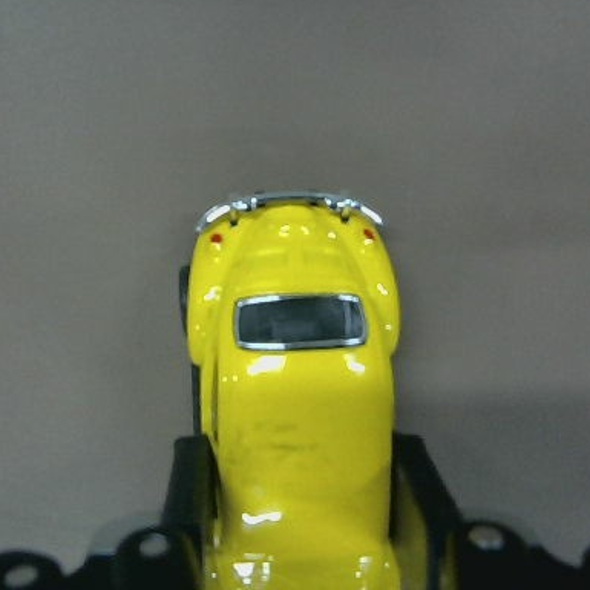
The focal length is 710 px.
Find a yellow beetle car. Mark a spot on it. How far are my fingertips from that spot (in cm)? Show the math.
Where the fingertips would meet: pixel (297, 478), depth ~ 16.0 cm
Yellow beetle car: pixel (288, 290), depth ~ 14.0 cm
Forward = object depth - fingertip depth = 14.0 - 16.0 = -2.0 cm
Right of the fingertips ~ -0.3 cm
Down from the fingertips ~ -4.4 cm
Total distance = sqrt(forward**2 + right**2 + down**2) = sqrt((-2.0)**2 + (-0.3)**2 + (-4.4)**2) = 4.8 cm
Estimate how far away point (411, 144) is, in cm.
16.9
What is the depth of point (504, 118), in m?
0.169
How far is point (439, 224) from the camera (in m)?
0.173
